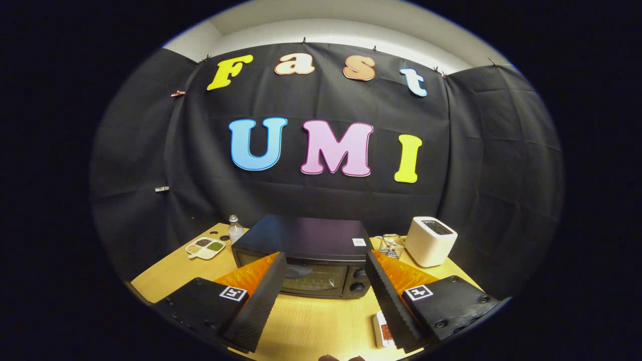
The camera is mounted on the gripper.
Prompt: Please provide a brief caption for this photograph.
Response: Gripper facing a tabletop beneath colourful "Fast UMI" letters

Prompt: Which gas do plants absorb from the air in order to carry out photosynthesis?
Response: Plants absorb carbon dioxide from the air for photosynthesis.

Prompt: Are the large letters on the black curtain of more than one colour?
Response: Yes, the letters appear in several colours, including yellow, blue and pink.

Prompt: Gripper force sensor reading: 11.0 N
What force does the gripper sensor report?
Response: The gripper sensor reports a force of 11.0 N.

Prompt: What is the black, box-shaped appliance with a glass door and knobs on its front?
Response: A toaster oven

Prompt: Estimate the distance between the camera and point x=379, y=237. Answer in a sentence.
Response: Along the camera's viewing axis, point x=379, y=237 is 72.3 cm out.

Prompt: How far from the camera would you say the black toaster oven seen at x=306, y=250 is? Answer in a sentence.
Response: From the lens, the black toaster oven seen at x=306, y=250 is about 31.5 cm away.

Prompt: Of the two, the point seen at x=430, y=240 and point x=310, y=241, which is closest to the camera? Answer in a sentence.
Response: Measured from the camera, the closer of the point seen at x=430, y=240 and point x=310, y=241 is point x=310, y=241.

